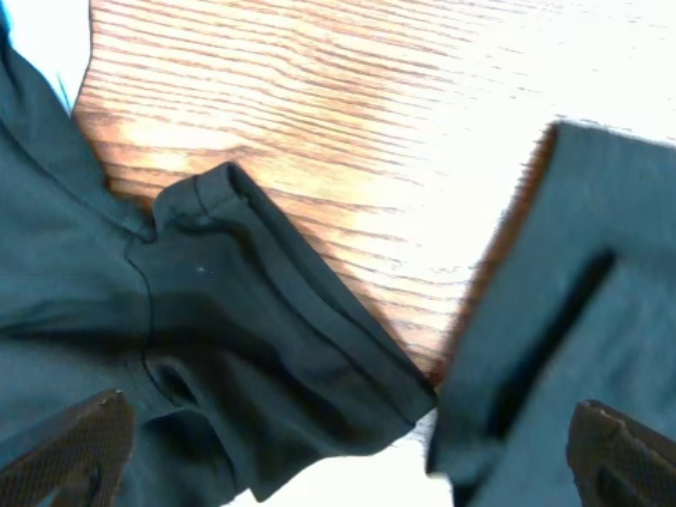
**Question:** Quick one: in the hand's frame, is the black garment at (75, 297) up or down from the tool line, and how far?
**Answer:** Down 3.8 cm.

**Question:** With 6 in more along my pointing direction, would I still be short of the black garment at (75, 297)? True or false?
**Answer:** False.

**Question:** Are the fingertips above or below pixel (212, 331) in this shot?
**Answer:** Below.

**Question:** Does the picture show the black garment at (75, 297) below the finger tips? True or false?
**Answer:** False.

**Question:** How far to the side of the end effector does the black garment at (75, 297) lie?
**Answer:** Left 12.9 cm.

